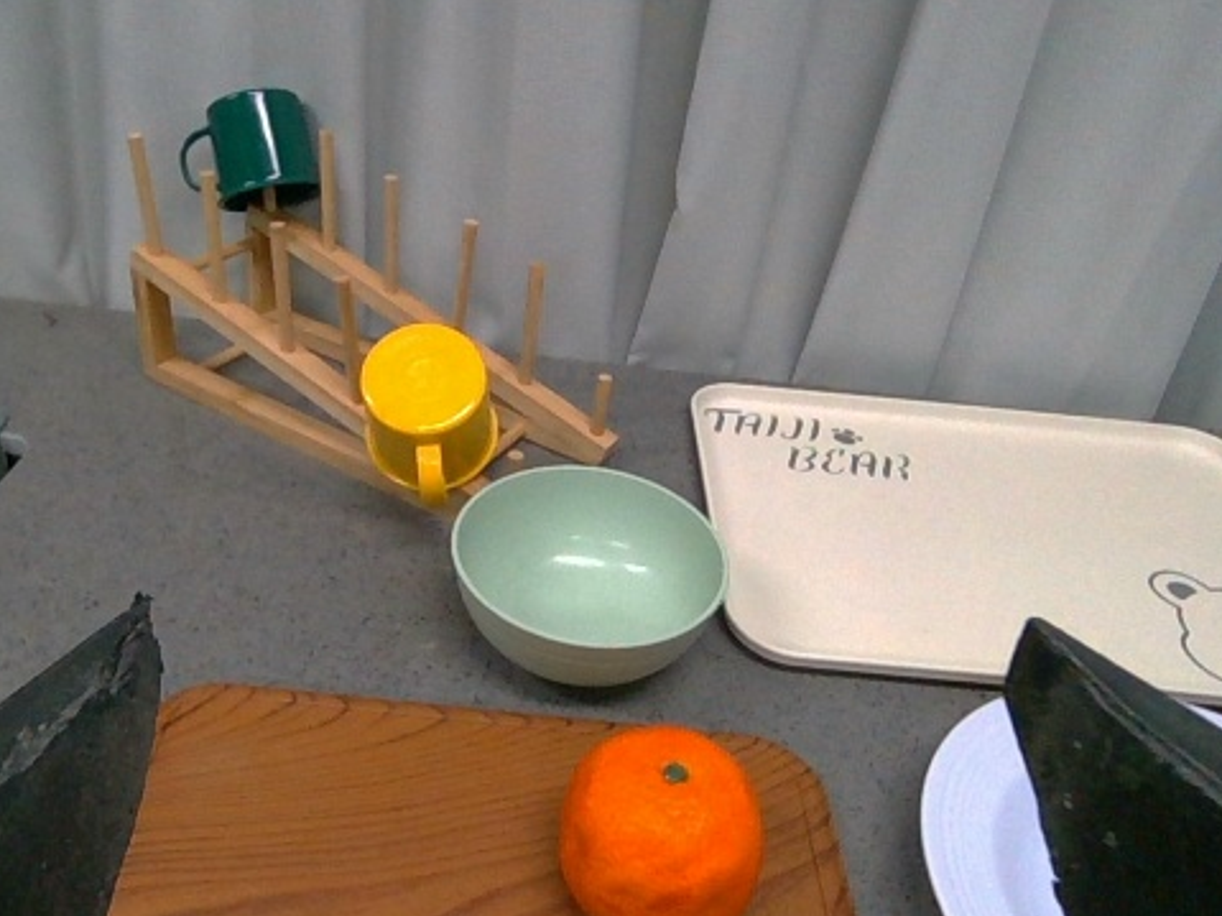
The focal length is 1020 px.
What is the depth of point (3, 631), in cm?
50.5
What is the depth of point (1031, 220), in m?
0.686
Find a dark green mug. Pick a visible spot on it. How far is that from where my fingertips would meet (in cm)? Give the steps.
Where the fingertips would meet: pixel (584, 647), depth ≈ 10.2 cm
Dark green mug: pixel (258, 141), depth ≈ 67.2 cm
Ahead = object depth − fingertip depth = 67.2 − 10.2 = 57.0 cm
Right of the fingertips ≈ -15.7 cm
Down from the fingertips ≈ -23.0 cm
Straight-line distance = √(ahead² + right² + down²) = √(57.0² + (-15.7)² + (-23.0)²) = 63.4 cm
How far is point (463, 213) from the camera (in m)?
0.726
